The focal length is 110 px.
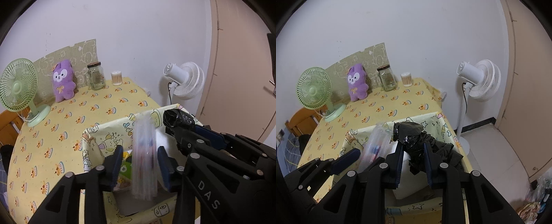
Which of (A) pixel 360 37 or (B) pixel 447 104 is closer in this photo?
(A) pixel 360 37

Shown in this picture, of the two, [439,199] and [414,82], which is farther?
[414,82]

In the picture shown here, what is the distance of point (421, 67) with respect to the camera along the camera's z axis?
0.633 metres

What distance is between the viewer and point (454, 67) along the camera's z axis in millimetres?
650

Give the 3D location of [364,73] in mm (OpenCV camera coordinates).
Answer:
(-289, -265, 539)

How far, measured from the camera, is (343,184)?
52 millimetres

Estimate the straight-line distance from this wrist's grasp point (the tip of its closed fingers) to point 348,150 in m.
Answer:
0.141

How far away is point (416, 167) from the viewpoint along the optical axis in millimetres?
121

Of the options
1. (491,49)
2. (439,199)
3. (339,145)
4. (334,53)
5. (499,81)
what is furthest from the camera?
(491,49)

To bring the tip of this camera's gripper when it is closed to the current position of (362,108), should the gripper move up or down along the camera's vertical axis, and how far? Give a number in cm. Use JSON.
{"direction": "up", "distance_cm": 9.0}

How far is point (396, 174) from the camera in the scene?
0.240ft

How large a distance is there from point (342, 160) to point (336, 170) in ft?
0.052

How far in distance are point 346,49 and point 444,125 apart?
2.334 feet

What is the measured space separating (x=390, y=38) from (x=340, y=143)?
1.973 feet

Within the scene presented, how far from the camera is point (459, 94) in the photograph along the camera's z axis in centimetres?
79.5

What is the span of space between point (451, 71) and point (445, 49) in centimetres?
16.7

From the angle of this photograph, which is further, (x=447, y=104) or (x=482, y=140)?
(x=482, y=140)

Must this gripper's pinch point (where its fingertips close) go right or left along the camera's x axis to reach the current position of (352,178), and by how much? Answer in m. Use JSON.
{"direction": "left", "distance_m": 0.046}

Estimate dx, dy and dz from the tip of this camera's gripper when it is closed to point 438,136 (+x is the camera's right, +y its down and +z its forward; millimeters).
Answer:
(47, -3, 66)

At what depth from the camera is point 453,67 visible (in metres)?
0.650

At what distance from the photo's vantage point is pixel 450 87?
747 mm

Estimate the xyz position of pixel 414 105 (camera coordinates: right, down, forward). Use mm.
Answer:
(4, -52, 409)

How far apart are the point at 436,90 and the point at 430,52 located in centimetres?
26.9

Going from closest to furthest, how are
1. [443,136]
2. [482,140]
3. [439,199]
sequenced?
[439,199]
[443,136]
[482,140]

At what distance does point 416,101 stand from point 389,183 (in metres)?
0.383

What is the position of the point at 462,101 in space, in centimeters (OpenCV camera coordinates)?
(34.4, -11.4, 67.2)

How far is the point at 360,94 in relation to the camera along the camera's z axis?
21.87 inches
